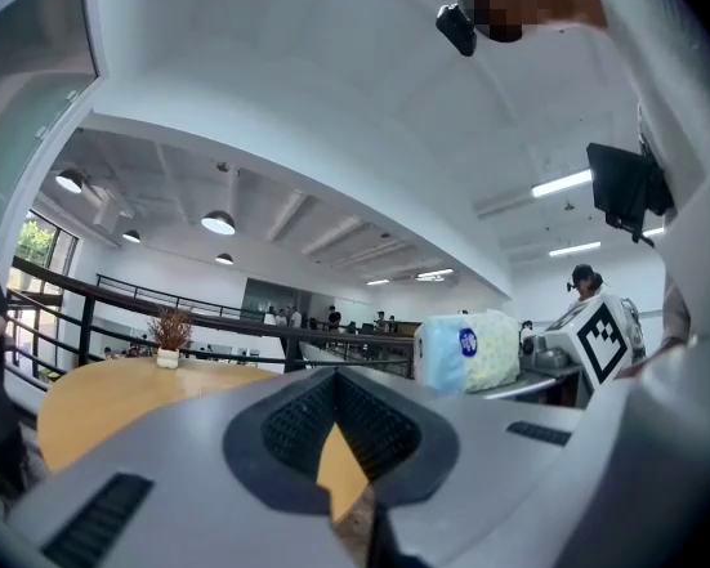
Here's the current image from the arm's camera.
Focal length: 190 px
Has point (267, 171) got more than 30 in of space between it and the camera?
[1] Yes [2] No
[1] Yes

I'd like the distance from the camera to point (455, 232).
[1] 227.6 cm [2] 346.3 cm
[1] 227.6 cm

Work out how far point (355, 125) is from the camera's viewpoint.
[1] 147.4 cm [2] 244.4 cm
[1] 147.4 cm

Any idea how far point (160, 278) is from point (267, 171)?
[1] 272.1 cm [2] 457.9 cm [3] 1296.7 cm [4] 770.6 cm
[2] 457.9 cm

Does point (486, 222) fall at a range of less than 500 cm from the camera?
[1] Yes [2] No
[1] Yes

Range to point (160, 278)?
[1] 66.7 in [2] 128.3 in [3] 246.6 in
[2] 128.3 in

